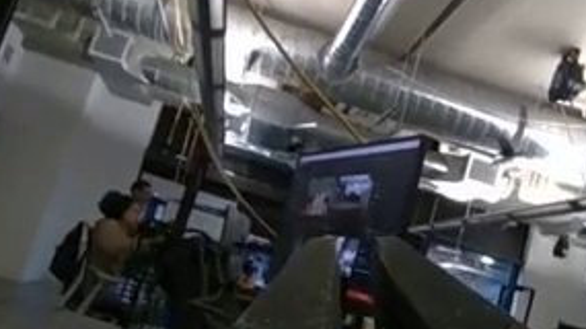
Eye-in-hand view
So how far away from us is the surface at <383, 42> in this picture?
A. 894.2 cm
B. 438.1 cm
B
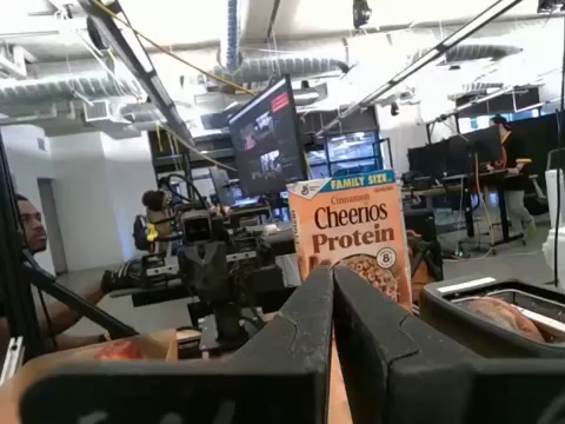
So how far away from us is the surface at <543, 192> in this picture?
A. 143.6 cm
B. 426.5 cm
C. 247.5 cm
B
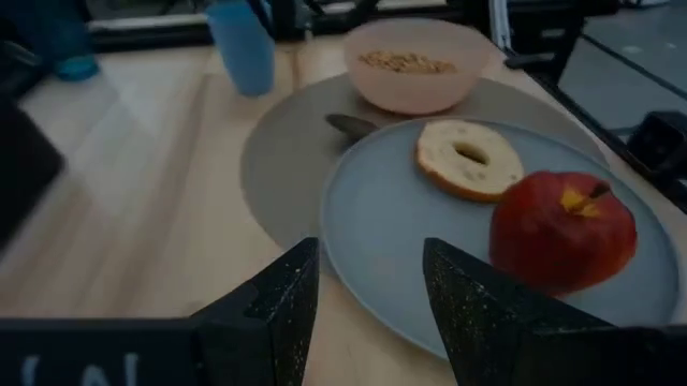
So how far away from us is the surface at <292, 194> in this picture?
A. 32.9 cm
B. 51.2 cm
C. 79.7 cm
A
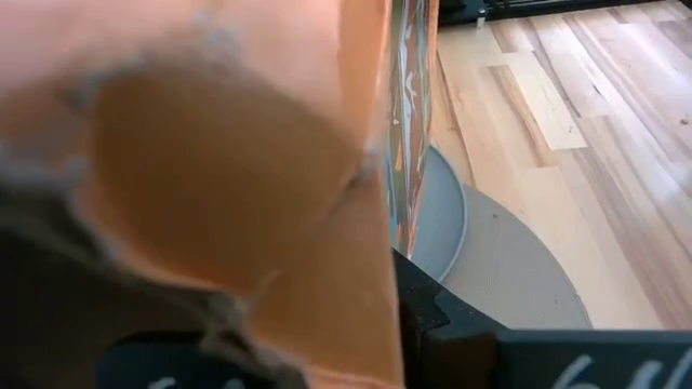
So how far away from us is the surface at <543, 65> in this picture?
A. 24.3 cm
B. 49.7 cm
B
